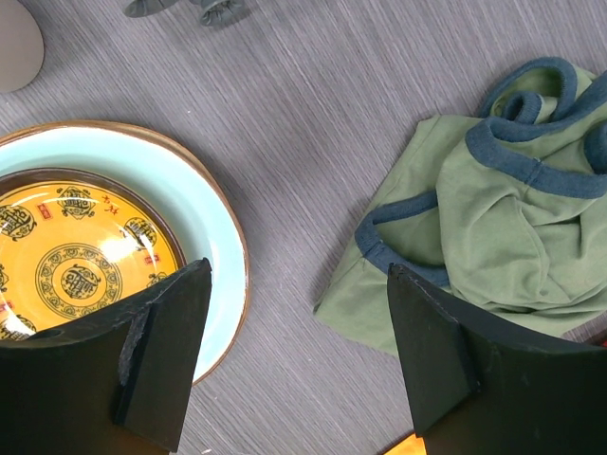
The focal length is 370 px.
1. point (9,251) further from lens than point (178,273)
Yes
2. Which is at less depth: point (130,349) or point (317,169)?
point (130,349)
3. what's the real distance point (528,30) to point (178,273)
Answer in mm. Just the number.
299
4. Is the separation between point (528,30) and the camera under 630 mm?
Yes
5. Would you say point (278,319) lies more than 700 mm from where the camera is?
No
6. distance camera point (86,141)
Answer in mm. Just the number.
220
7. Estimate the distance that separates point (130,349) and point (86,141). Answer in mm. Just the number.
184
